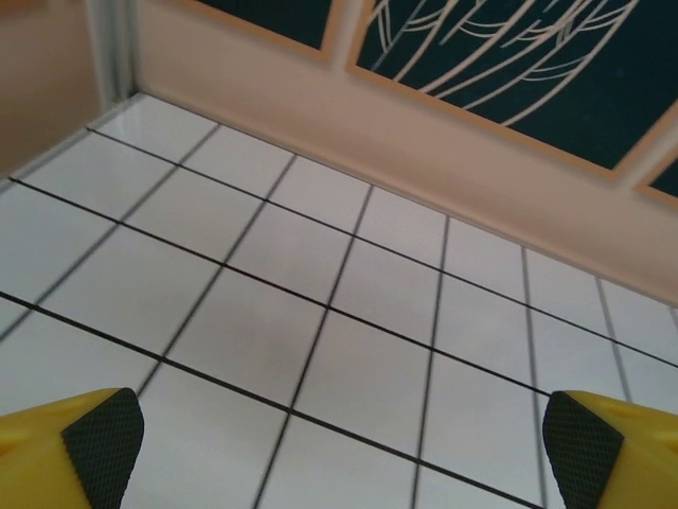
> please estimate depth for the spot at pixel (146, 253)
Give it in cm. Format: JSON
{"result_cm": 35.6}
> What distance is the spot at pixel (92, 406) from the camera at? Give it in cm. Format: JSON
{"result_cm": 8.0}
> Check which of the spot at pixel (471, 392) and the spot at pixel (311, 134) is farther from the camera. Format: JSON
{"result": "spot at pixel (311, 134)"}
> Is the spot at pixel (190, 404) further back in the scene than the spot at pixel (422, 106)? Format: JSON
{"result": false}
